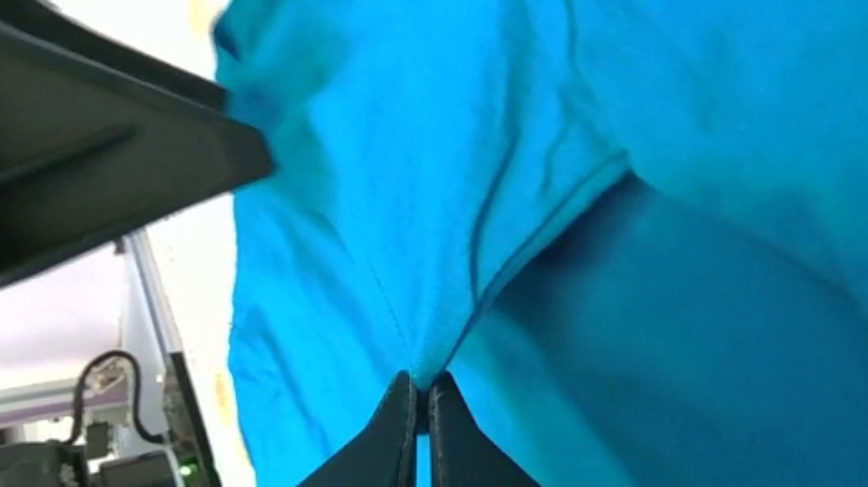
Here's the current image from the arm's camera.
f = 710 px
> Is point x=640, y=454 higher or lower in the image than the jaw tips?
Lower
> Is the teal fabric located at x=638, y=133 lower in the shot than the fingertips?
No
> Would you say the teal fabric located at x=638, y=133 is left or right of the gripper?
Right
